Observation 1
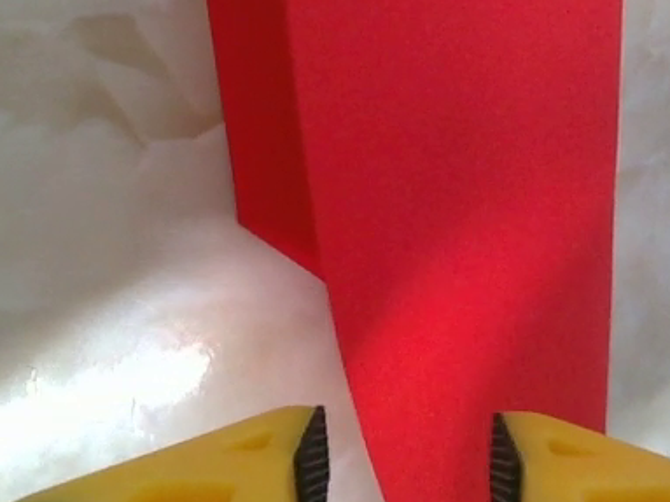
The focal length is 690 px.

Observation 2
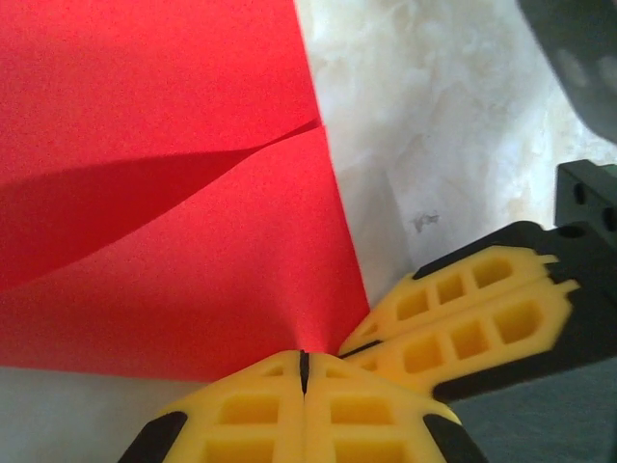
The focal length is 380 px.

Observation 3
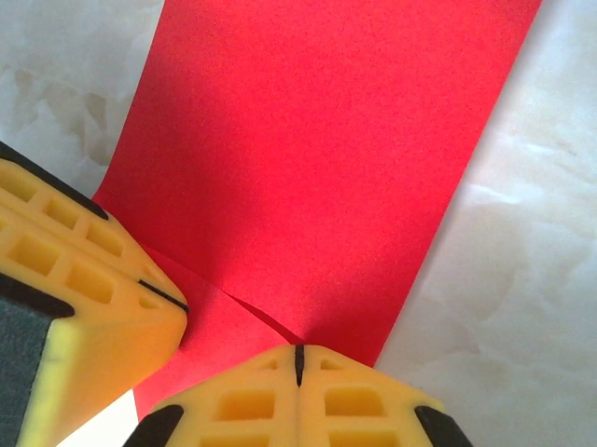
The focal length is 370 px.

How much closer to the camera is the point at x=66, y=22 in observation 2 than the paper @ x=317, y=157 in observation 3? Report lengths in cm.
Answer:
3
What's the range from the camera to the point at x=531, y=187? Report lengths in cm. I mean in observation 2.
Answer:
20
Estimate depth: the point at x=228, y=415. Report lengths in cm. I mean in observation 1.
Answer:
13
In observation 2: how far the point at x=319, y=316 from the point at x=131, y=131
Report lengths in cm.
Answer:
7
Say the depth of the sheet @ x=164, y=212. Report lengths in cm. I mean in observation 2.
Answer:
8
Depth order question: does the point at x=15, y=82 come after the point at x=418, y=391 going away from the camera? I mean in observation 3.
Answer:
yes
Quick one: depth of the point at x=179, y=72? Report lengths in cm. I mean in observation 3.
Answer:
11
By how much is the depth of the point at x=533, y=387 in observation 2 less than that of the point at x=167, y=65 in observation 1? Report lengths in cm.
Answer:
4
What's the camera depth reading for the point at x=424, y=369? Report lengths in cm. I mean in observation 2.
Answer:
10
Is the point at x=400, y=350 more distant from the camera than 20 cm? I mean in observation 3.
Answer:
no
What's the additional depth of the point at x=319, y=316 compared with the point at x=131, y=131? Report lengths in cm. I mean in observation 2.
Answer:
4
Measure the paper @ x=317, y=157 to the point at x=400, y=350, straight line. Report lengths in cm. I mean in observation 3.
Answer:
5
